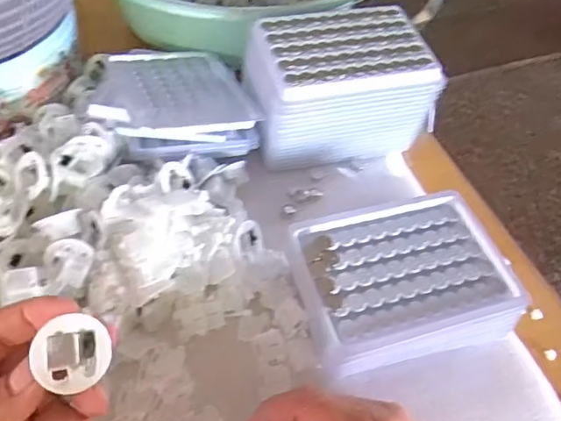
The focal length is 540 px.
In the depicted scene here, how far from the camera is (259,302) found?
0.361 meters

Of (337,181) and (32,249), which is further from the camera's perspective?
(337,181)

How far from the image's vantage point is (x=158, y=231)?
344 millimetres

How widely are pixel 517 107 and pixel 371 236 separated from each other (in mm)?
1604

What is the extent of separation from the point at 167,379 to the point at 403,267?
0.164 meters

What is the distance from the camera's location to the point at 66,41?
17.64 inches

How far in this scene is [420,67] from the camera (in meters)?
0.394

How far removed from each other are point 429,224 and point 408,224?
0.052 ft

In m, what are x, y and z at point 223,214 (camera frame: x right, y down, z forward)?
(-0.040, 0.003, 0.377)

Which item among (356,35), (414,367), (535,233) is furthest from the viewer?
(535,233)

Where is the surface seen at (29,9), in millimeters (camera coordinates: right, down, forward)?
(-172, -138, 366)

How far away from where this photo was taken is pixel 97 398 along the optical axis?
0.767 feet

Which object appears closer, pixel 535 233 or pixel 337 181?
pixel 337 181

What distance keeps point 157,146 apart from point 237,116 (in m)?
0.068

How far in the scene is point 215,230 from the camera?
0.362m

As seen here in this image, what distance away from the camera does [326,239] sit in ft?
1.154

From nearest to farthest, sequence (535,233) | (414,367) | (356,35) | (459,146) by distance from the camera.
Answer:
(414,367) → (356,35) → (535,233) → (459,146)

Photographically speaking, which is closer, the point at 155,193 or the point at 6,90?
the point at 155,193

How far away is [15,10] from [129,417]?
0.903 ft

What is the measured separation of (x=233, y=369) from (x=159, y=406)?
0.159 feet

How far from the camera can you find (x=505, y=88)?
1.783 m

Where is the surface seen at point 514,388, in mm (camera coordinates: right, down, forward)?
(148, 113, 341)

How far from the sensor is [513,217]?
140.6 centimetres
